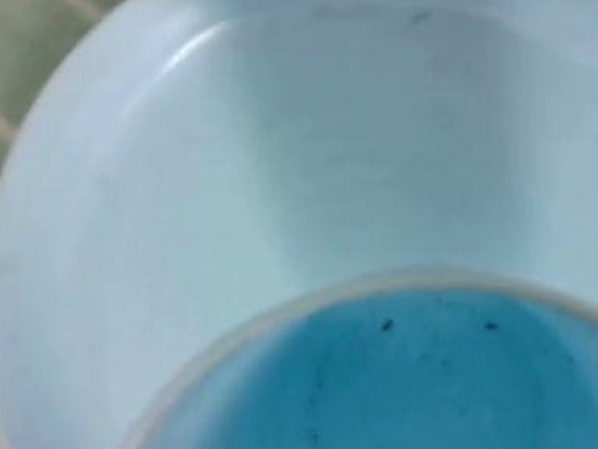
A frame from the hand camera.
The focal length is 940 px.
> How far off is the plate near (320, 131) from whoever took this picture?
0.260 metres
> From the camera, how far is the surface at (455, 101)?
0.253 metres
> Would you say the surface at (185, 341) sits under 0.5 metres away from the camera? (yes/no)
yes
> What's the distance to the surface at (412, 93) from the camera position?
0.256 metres
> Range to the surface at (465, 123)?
0.252 metres
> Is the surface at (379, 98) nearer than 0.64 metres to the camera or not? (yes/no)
yes
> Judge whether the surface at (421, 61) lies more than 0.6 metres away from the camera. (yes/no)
no
